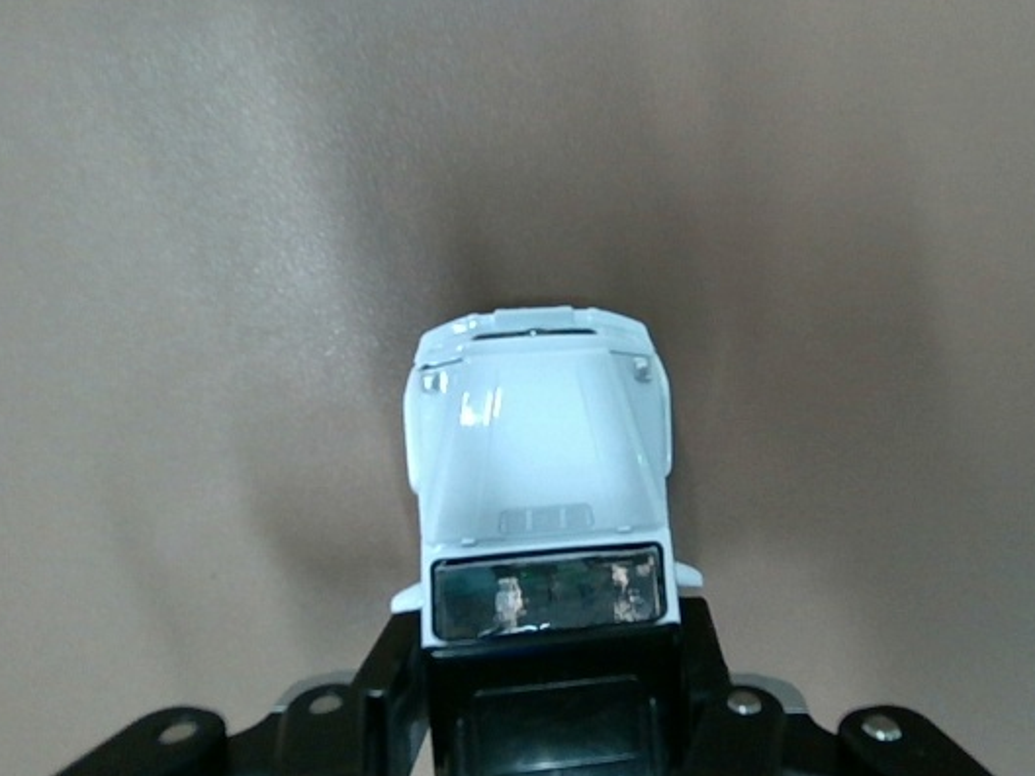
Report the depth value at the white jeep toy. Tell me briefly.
Around 0.138 meters.
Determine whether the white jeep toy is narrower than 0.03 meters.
Nope.
